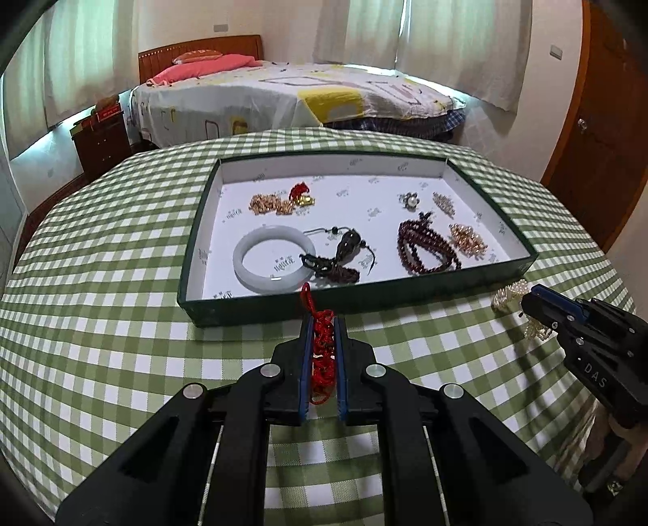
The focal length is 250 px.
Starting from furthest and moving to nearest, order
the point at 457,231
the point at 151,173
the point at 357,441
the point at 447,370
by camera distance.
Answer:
the point at 151,173
the point at 457,231
the point at 447,370
the point at 357,441

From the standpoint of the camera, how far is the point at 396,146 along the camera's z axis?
406mm

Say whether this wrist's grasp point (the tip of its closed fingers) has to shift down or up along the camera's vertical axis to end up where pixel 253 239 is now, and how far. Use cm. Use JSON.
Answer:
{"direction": "up", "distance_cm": 5.4}

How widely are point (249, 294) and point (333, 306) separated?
0.066m

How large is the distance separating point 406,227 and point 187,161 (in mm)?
349

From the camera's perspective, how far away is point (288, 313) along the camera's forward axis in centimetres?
16.6

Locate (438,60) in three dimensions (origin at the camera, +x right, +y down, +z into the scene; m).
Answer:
(0.740, -1.314, 1.105)

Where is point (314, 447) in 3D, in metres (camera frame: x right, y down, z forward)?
(-0.006, 0.108, 0.116)

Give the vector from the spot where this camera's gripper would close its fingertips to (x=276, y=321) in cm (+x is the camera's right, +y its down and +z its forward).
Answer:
(-3.4, 0.8, 4.2)

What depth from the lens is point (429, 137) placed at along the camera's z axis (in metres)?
1.111

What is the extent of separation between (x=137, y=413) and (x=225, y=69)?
7.217ft

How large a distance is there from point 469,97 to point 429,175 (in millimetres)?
1531

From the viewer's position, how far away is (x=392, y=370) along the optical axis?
0.078 m

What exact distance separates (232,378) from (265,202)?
0.179 m

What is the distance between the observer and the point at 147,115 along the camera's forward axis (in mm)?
1090

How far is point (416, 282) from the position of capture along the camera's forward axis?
0.166 metres

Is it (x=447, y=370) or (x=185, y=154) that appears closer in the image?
(x=447, y=370)

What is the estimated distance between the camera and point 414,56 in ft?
3.935

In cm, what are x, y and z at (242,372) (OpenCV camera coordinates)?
(-5.3, 7.2, 14.4)

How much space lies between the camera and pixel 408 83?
1135 millimetres

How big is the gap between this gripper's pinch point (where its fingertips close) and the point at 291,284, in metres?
0.063

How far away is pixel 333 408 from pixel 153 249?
22.1 cm

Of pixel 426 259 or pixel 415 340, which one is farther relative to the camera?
pixel 426 259

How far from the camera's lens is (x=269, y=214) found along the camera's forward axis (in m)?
0.252

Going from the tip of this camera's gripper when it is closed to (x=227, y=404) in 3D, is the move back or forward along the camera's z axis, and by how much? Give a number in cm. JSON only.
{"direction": "back", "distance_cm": 7.0}

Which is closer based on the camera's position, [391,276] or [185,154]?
[391,276]

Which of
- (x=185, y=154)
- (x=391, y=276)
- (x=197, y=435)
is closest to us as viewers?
(x=197, y=435)
